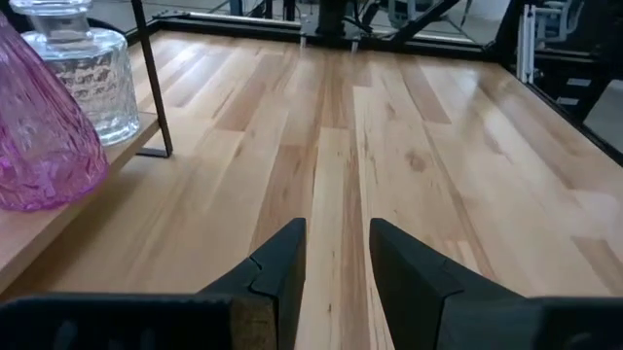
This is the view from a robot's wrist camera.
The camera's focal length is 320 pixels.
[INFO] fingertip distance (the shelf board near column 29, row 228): 191 mm.
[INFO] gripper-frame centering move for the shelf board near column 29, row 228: Left: 176 mm, down: 35 mm.
